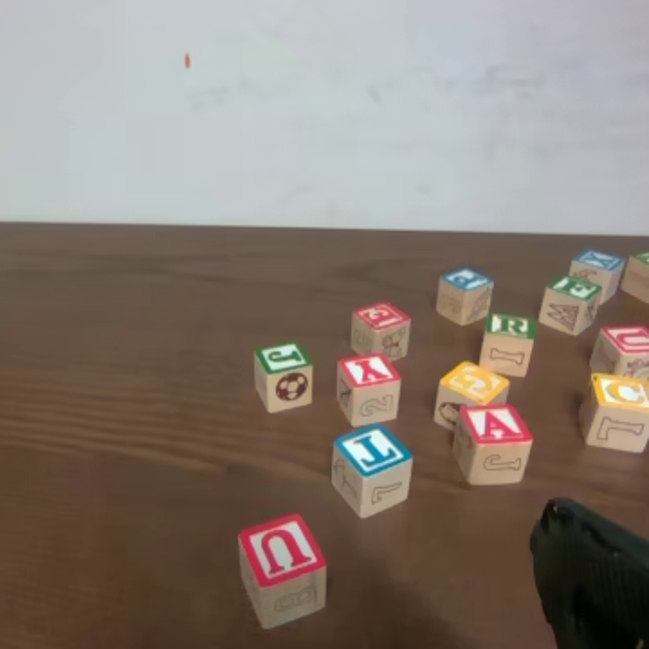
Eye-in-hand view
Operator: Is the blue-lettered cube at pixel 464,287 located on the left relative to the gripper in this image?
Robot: Nope.
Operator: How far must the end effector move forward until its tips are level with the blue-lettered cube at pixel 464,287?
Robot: 0.328 m.
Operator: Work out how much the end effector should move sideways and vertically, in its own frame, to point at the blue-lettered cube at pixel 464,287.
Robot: Right 0.160 m and down 0.092 m.
